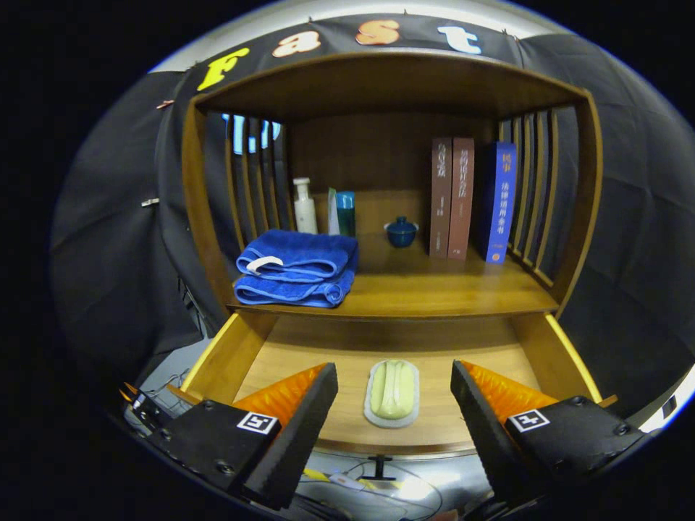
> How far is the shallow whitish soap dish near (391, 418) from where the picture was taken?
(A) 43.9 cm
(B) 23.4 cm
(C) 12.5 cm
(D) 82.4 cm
(B) 23.4 cm
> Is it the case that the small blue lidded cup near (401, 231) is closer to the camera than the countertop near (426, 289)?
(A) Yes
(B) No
(B) No
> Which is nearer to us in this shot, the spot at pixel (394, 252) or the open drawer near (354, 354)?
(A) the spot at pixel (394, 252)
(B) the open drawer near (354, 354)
(B) the open drawer near (354, 354)
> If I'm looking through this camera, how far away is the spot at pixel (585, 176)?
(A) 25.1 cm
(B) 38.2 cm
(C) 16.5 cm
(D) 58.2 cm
(C) 16.5 cm
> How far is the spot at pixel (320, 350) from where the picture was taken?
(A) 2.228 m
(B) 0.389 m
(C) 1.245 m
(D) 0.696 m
(B) 0.389 m
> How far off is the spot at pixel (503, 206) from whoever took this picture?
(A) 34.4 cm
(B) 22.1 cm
(A) 34.4 cm
